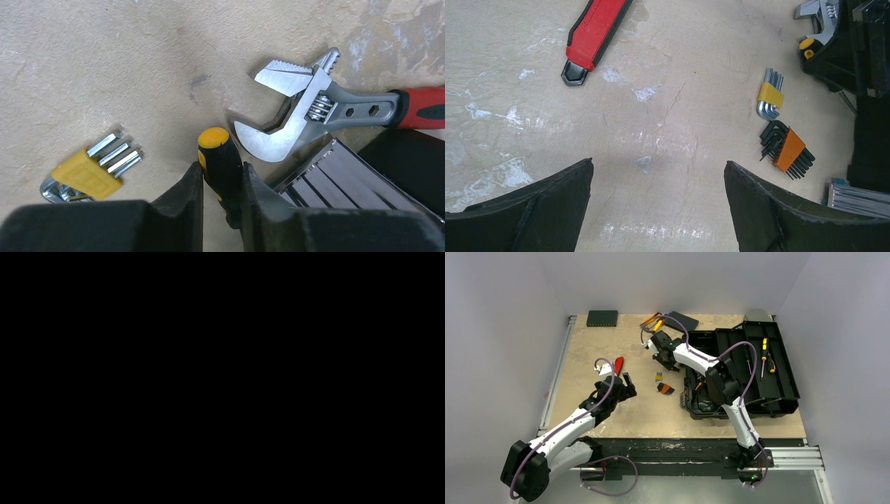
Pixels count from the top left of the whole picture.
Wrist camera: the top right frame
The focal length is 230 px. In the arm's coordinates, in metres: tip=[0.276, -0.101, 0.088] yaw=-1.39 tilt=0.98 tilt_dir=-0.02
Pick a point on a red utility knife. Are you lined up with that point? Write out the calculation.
Red utility knife: at (597, 36)
Spot straight below the gripper: (640, 160)
Error right in the picture ≈ -0.044 m
Error up in the picture ≈ 0.110 m
Picture right, in the arm's axes = (cos(yaw), sin(yaw)) = (cos(-1.39), sin(-1.39)) = (0.180, -0.984)
Picture up, in the arm's axes = (-sin(yaw), cos(yaw)) = (0.984, 0.180)
Move = error right × picture right + error up × picture up = -0.044 × (0.180, -0.984) + 0.110 × (0.984, 0.180) = (0.100, 0.063) m
Goal = tip + move = (0.276, -0.101) + (0.100, 0.063) = (0.376, -0.038) m
Length of the move = √(0.100² + 0.063²) = 0.118 m
Lined up (within 0.02 m)? 0.118 ≥ 0.02, so no
